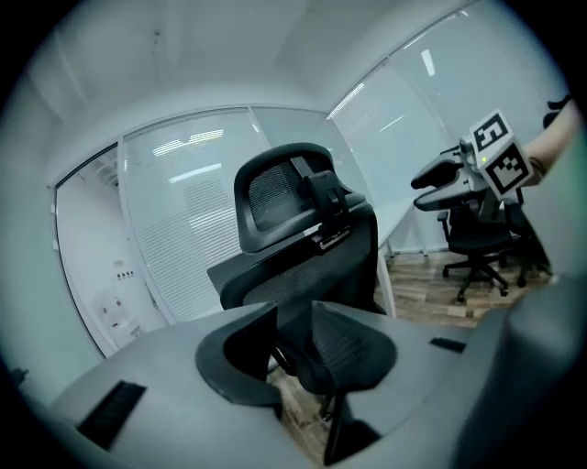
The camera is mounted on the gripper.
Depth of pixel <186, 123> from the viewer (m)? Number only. 0.87
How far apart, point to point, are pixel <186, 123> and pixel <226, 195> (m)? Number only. 0.86
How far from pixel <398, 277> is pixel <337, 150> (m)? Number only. 1.83
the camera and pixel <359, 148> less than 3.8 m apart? Yes.
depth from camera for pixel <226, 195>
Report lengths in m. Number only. 1.00
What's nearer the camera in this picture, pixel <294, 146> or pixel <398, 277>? pixel <294, 146>
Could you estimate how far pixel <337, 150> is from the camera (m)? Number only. 1.69
